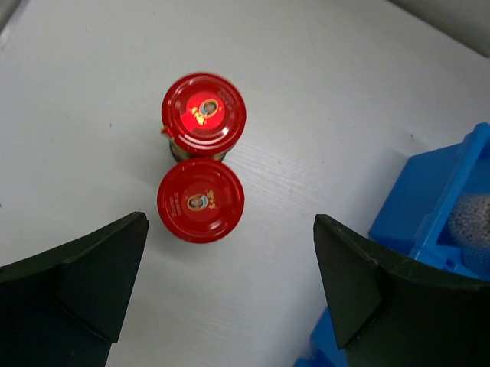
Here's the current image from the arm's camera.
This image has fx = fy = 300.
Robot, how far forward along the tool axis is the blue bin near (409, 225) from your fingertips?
roughly 0.092 metres
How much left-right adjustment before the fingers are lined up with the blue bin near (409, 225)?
right by 0.190 metres
